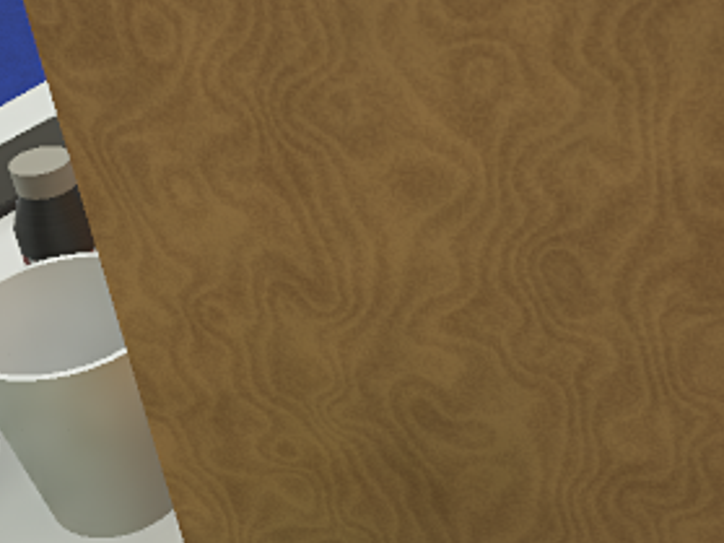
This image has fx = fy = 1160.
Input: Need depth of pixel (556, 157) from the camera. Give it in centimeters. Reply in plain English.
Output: Somewhere near 29.5 cm.
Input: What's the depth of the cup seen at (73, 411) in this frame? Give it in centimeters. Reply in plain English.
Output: It's about 46.2 cm away.
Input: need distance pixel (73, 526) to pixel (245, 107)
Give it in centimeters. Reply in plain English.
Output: I'd say 26.6 cm.
